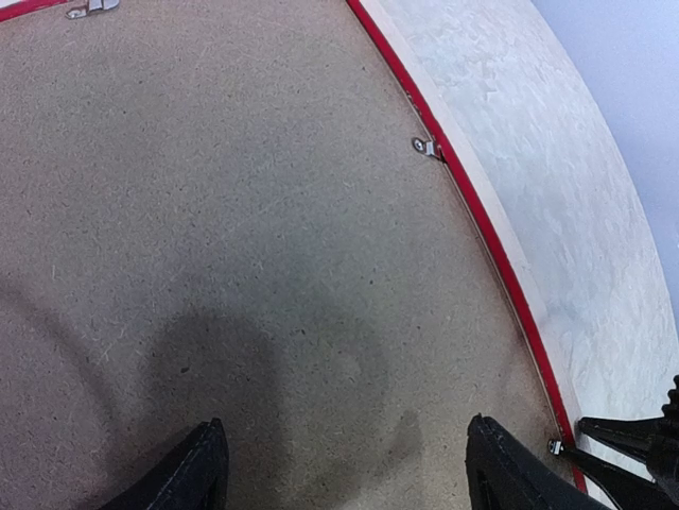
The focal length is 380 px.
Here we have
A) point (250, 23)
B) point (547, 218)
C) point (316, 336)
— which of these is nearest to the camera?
point (316, 336)

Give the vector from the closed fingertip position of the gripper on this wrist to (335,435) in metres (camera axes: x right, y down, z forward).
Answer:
(-0.003, 0.008, 0.020)

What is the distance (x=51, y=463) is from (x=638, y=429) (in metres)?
0.237

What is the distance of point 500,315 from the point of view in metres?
0.169

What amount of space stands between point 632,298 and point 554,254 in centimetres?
17.6

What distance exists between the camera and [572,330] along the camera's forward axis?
0.220m

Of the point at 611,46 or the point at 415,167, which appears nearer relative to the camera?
the point at 415,167

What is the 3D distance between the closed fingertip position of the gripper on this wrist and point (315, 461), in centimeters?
2.3

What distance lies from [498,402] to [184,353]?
0.136 m

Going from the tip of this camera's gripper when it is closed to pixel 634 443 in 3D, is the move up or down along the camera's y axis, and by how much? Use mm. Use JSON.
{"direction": "down", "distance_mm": 42}

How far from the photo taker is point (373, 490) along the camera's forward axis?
0.115m

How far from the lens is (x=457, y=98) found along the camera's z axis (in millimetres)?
219

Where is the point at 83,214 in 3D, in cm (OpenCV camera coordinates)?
(-7.7, -1.2, 9.3)

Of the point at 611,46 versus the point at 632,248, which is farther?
the point at 611,46

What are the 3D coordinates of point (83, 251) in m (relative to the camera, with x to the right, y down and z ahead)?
(-0.075, -0.001, 0.091)

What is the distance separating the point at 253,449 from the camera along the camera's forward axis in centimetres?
10.1

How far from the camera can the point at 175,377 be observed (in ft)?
0.316

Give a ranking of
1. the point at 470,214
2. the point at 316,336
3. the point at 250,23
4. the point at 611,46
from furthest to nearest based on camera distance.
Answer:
the point at 611,46 > the point at 470,214 > the point at 250,23 > the point at 316,336

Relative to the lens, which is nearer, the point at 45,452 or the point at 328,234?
the point at 45,452

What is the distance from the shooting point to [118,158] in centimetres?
10.2

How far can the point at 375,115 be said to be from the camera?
0.525 feet

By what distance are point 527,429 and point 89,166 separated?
0.718 ft

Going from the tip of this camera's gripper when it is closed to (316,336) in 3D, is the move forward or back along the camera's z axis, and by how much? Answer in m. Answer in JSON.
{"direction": "forward", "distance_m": 0.026}

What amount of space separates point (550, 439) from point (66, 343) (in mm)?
224

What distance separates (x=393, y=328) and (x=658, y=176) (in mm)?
533

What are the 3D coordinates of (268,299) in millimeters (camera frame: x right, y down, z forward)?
(-22, 14, 116)

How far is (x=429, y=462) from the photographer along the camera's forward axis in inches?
5.07
